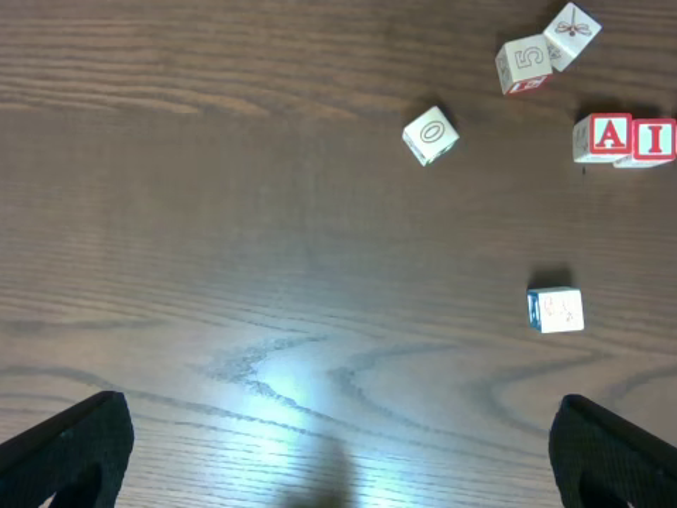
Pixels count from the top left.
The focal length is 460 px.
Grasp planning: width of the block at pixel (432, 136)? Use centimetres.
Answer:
Roughly 3.3cm.
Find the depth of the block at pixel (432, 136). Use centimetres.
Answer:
Roughly 34.3cm.
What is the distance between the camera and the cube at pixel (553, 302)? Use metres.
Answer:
Roughly 0.335m.
